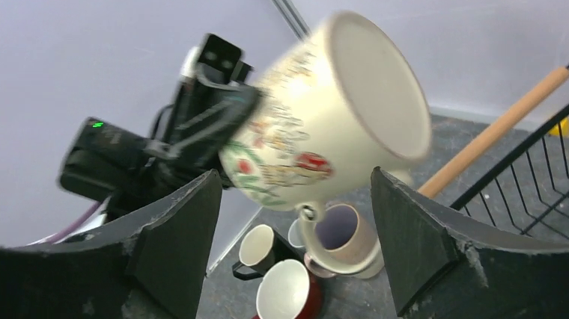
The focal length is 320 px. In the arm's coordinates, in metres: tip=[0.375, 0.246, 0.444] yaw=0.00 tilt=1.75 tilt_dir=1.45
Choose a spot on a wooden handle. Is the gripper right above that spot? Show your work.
Wooden handle: at (555, 79)
Spot straight below the gripper: below the picture
Error right in the picture ≈ 0.216 m
Error up in the picture ≈ 0.232 m
Picture right, in the arm's axes = (cos(yaw), sin(yaw)) = (cos(0.00), sin(0.00)) = (1.000, 0.000)
Picture up, in the arm's axes = (-sin(yaw), cos(yaw)) = (0.000, 1.000)
Move = error right · picture right + error up · picture up = 0.216 · (1.000, 0.000) + 0.232 · (0.000, 1.000) = (0.216, 0.232) m
Goal = tip + move = (0.375, 0.246) + (0.216, 0.232) = (0.591, 0.478) m
Length of the move = √(0.216² + 0.232²) = 0.317 m
Lined up (within 0.02 m)? 0.317 ≥ 0.02, so no
